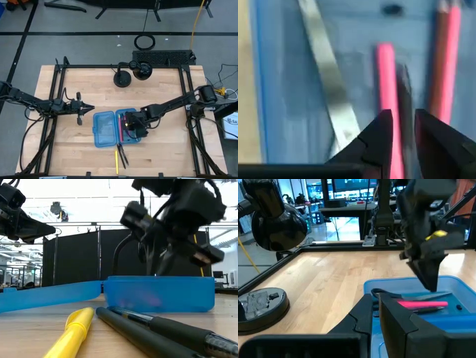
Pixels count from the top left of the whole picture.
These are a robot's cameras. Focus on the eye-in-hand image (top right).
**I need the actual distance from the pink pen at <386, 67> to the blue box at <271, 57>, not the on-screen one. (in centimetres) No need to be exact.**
6

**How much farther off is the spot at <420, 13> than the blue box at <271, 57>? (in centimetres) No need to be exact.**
2

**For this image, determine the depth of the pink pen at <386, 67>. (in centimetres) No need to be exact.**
13

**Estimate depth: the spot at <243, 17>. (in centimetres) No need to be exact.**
10

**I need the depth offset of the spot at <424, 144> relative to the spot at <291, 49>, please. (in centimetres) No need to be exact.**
-3

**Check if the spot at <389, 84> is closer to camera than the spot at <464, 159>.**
Nope

